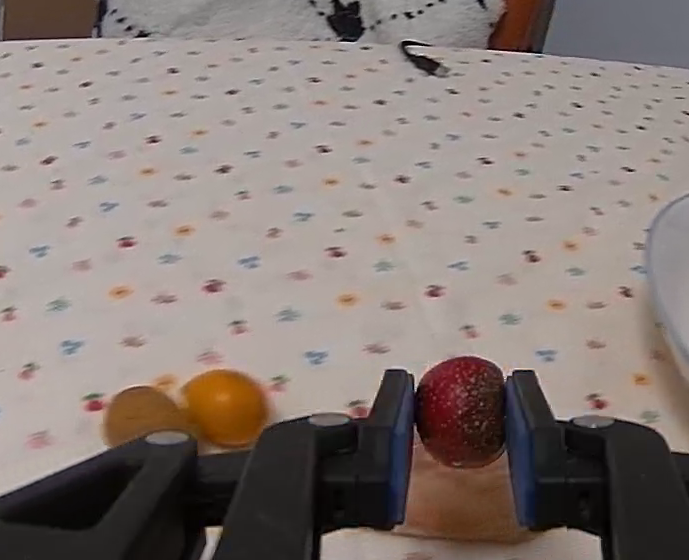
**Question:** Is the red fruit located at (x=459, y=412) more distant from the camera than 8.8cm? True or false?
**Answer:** true

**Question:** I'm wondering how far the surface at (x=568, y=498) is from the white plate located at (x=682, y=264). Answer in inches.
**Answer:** About 9.0in.

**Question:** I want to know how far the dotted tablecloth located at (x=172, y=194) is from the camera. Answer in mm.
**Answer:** 337mm or so.

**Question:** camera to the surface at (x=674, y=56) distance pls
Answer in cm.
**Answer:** It's about 136.5cm away.

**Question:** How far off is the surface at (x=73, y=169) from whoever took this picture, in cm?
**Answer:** It's 34.4cm away.

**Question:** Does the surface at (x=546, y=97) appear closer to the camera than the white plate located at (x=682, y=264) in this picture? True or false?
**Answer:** false

